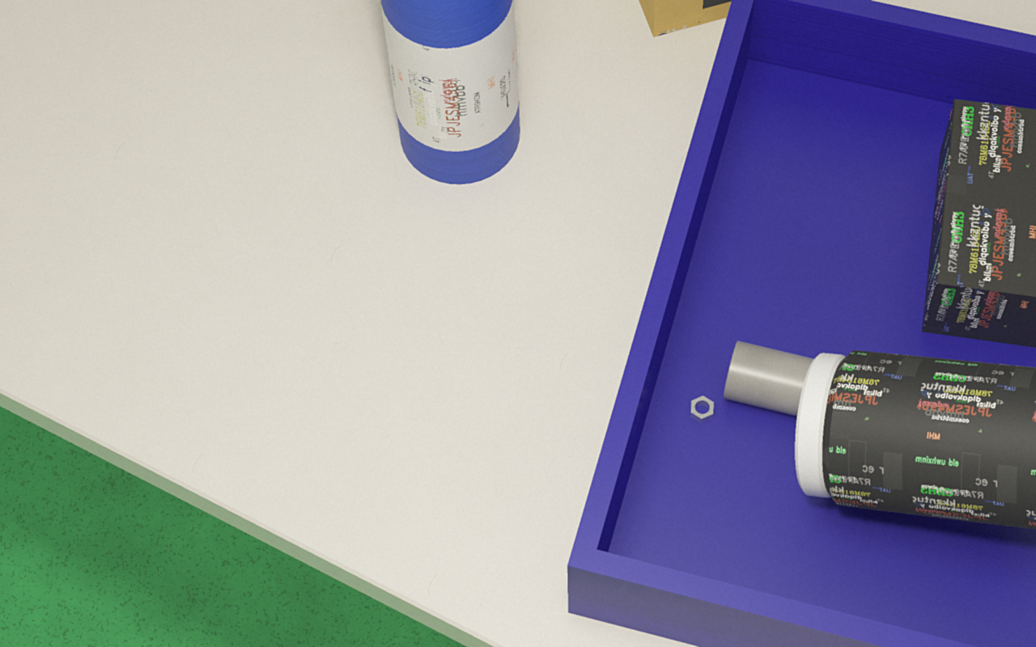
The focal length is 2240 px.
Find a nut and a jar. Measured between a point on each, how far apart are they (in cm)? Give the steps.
Nut: at (705, 403), depth ≈ 131.3 cm
Jar: at (920, 436), depth ≈ 118.3 cm
Difference across the image ≈ 10.4 cm
Depth difference = 131.3 − 118.3 = 13.0 cm
Total distance = √(difference across the image² + depth difference²) = √(10.4² + 13.0²) = 16.6 cm
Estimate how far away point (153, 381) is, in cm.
133.7
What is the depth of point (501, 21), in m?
1.264
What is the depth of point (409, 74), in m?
1.298
